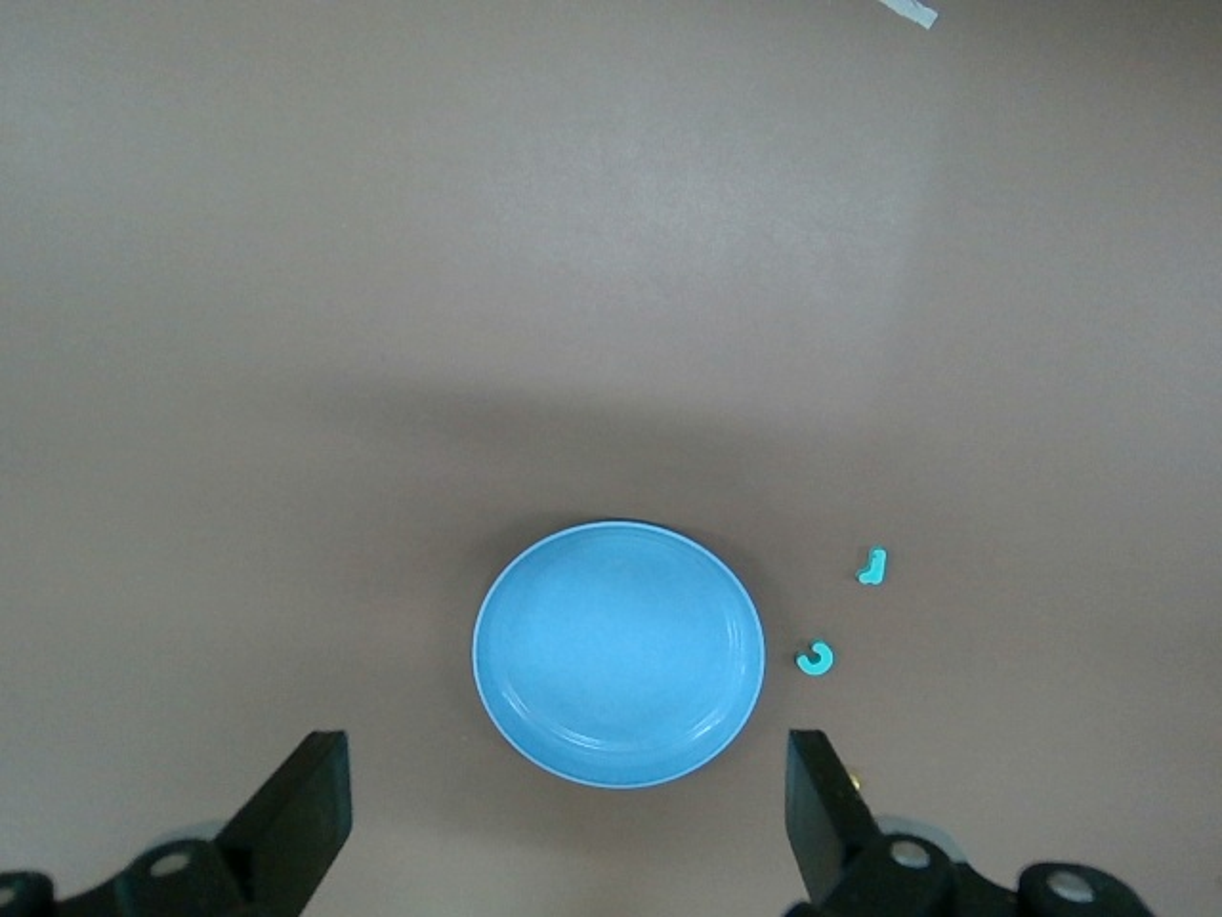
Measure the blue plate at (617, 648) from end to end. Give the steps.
Physical span ≈ 19.7 cm
Endpoints: (474, 655), (764, 655)
Apparent span = 764 - 474 = 290 px
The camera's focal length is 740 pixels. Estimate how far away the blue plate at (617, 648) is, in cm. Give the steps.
Depth = focal length · physical span / apparent span = 740 · 19.7 / 290 = 50.3 cm
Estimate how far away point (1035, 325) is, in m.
0.47
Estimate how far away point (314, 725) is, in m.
0.55
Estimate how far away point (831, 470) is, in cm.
49.2
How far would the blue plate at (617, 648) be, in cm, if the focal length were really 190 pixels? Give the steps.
Depth = focal length · physical span / apparent span = 190 · 19.7 / 290 = 12.9 cm
